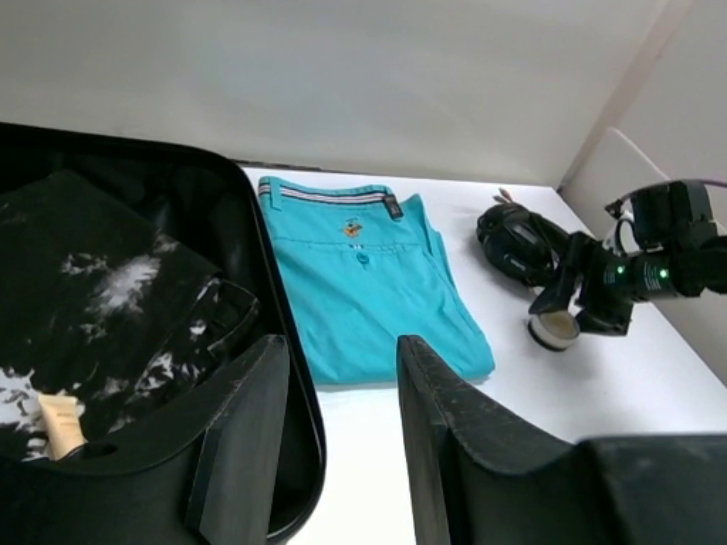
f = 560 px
The distance between the camera and pixel 200,417 comes out to 0.088 meters.
In the real scene, pixel 298,233 and pixel 646,197 are separated by 0.389 meters, point to point.
The range from the camera to pixel 216,348 is 0.464 meters.
The estimated depth of pixel 222,217 from the camera is 0.574 meters.
The camera sees pixel 273,362 at a depth of 0.126 meters.
The estimated depth of pixel 186,136 from the camera is 0.751 meters.
